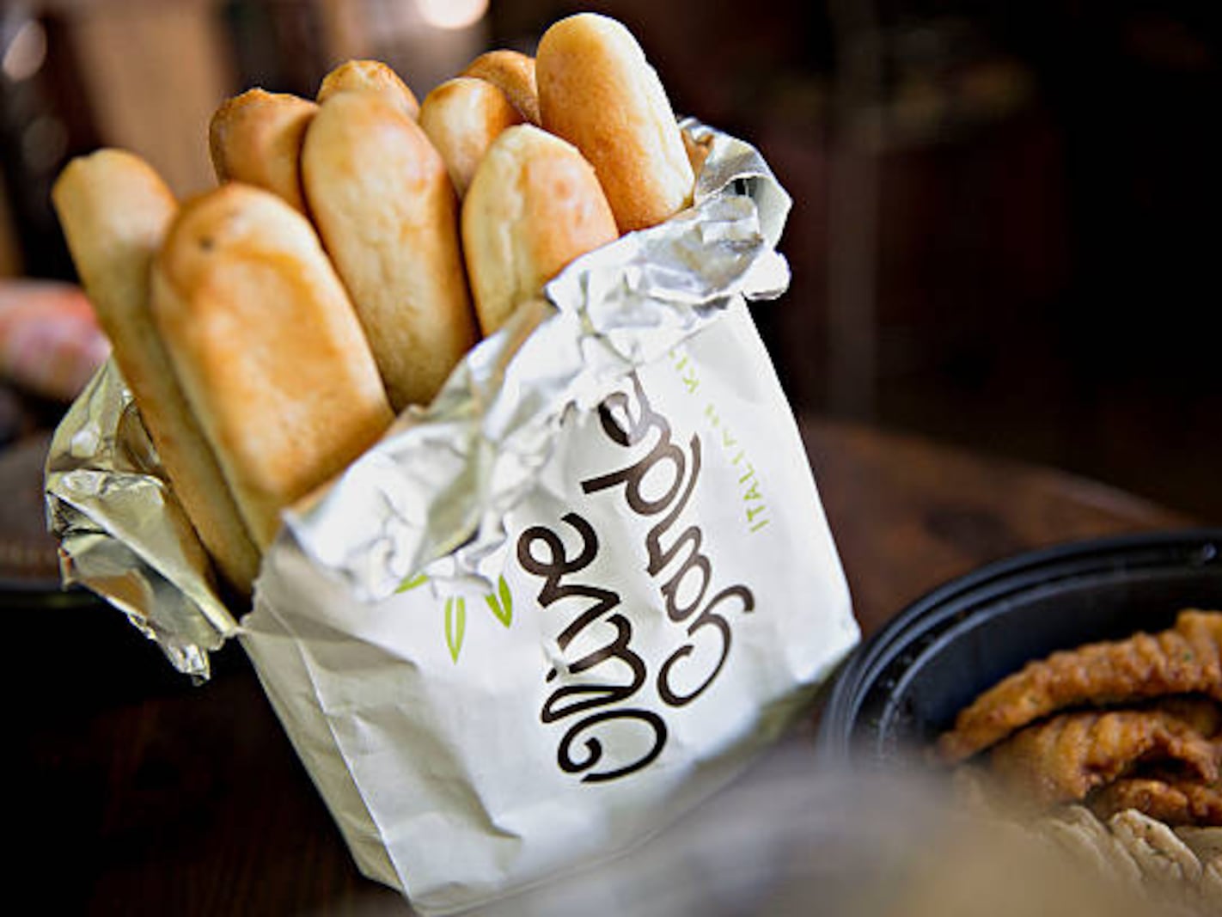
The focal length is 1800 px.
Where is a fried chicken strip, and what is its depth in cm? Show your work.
Position in the image: (1100, 751)
Opposite edges: (993, 765), (1210, 737)
Span in the image = sqrt((1210 - 993)^2 + (765 - 737)^2) = 219 px
True span ≈ 6.8 cm
Distance from the camera = focal length * true span / span in the image = 1800 * 6.8 / 219 = 55.9 cm
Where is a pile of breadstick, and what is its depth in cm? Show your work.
Position in the image: (355, 256)
Opposite edges: (135, 394), (652, 69)
Span in the image = sqrt((652 - 135)^2 + (394 - 69)^2) = 611 px
True span ≈ 16.2 cm
Distance from the camera = focal length * true span / span in the image = 1800 * 16.2 / 611 = 47.7 cm
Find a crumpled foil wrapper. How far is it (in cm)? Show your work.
Position in the image: (436, 443)
Opposite edges: (95, 591), (788, 206)
Span in the image = sqrt((788 - 95)^2 + (591 - 206)^2) = 793 px
True span ≈ 21.1 cm
Distance from the camera = focal length * true span / span in the image = 1800 * 21.1 / 793 = 47.9 cm
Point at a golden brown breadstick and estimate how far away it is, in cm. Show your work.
Position in the image: (119, 298)
Opposite edges: (86, 158), (238, 591)
Span in the image = sqrt((238 - 86)^2 + (591 - 158)^2) = 459 px
True span ≈ 11.9 cm
Distance from the camera = focal length * true span / span in the image = 1800 * 11.9 / 459 = 46.7 cm
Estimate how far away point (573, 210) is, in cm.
48.3
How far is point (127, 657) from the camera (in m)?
0.654
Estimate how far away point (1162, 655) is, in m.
0.575
